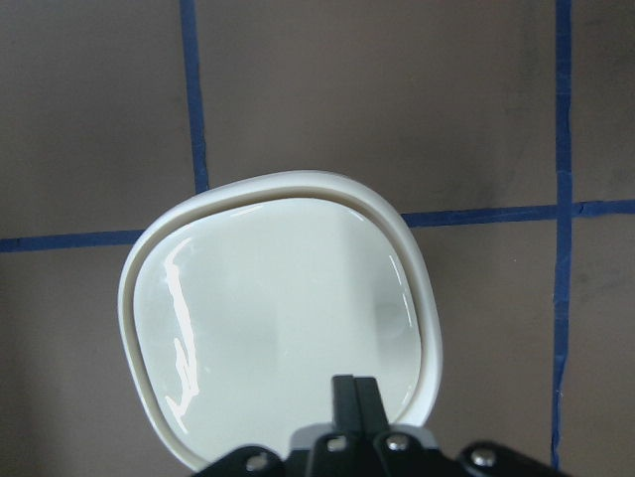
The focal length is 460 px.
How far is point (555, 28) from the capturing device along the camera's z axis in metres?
0.29

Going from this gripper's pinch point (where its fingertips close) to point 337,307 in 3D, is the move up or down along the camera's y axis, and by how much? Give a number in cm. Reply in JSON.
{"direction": "up", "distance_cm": 3.1}

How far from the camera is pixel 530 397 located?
324mm

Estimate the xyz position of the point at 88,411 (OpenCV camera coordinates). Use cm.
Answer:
(-17.7, 13.3, 34.5)

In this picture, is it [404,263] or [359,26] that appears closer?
[404,263]

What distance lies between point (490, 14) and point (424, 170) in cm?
10.4

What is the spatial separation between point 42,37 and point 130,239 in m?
0.14

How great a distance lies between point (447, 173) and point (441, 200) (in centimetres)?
1.8

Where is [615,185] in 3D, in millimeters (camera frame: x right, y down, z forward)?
(192, -33, 300)

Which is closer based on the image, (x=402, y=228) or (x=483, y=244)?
(x=402, y=228)

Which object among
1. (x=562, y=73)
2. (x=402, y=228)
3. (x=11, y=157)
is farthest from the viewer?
(x=11, y=157)

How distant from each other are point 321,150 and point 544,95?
0.481ft

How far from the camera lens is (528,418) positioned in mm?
327

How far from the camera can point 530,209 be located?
0.30 meters

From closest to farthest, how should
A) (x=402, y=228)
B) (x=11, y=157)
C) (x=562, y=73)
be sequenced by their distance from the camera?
(x=402, y=228), (x=562, y=73), (x=11, y=157)

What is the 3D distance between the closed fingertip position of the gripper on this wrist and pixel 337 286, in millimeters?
46

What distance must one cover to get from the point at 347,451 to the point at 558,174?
0.26 m

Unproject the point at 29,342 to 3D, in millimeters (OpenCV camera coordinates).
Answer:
(-218, 79, 338)

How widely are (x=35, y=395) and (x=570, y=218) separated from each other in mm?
406

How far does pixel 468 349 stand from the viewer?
0.32 m

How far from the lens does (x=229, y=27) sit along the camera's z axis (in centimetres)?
29.5

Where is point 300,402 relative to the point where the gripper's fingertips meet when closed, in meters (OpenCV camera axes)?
(-0.021, 0.010, 0.033)

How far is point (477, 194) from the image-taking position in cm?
30.5

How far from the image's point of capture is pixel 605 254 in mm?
307

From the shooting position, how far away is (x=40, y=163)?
0.31 meters

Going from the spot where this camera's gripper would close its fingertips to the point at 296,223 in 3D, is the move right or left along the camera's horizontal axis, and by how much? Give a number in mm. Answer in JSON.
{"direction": "left", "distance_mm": 21}
